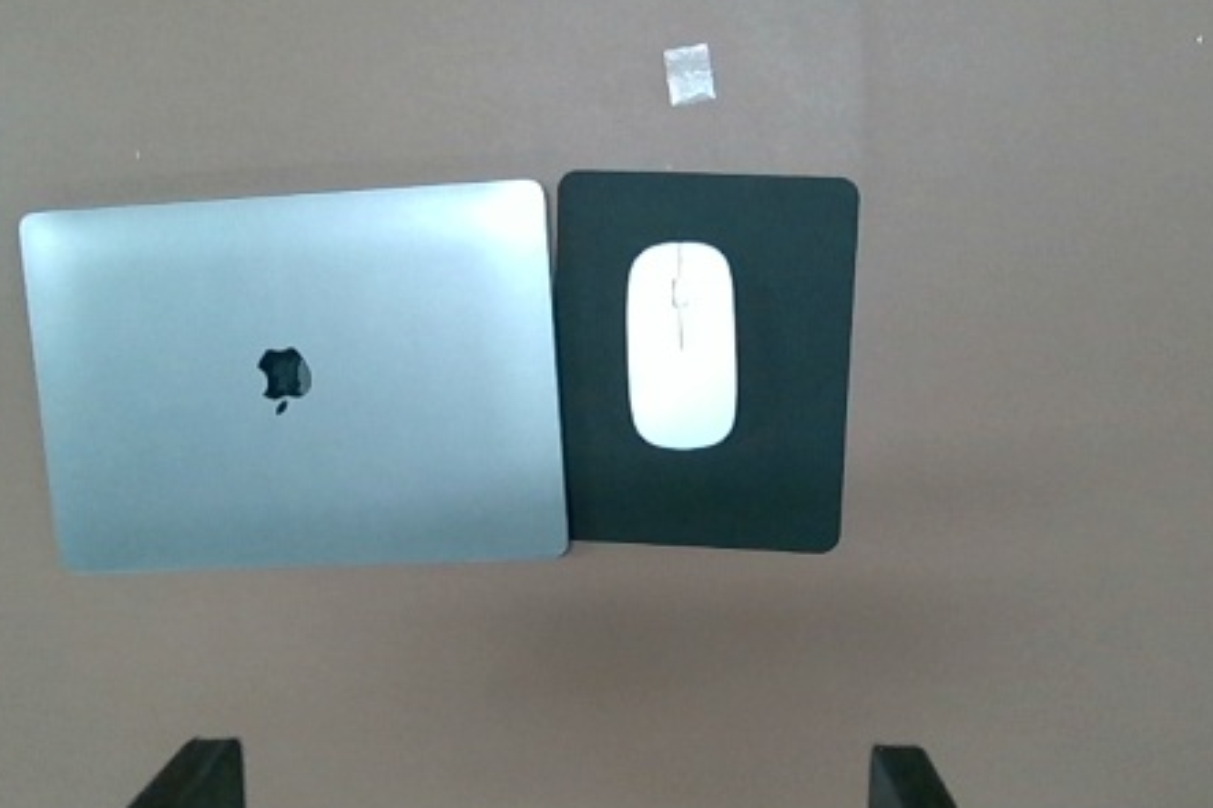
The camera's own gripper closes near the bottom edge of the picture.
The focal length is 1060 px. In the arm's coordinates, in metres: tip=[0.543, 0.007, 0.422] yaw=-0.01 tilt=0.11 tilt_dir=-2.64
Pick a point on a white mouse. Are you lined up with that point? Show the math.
White mouse: pixel (681, 342)
Going straight down, the gripper lands at: (680, 373)
Error right in the image ≈ 0.001 m
Error up in the image ≈ 0.017 m
Image right, in the arm's axes = (cos(yaw), sin(yaw)) = (cos(-0.01), sin(-0.01)) = (1.000, -0.010)
Image up, in the arm's axes = (-sin(yaw), cos(yaw)) = (0.010, 1.000)
Move = error right · image right + error up · image up = 0.001 · (1.000, -0.010) + 0.017 · (0.010, 1.000) = (0.001, 0.017) m
Goal = tip + move = (0.543, 0.007) + (0.001, 0.017) = (0.544, 0.024) m
Length of the move = √(0.001² + 0.017²) = 0.017 m
Lined up (within 0.02 m)? 0.017 < 0.02, so yes
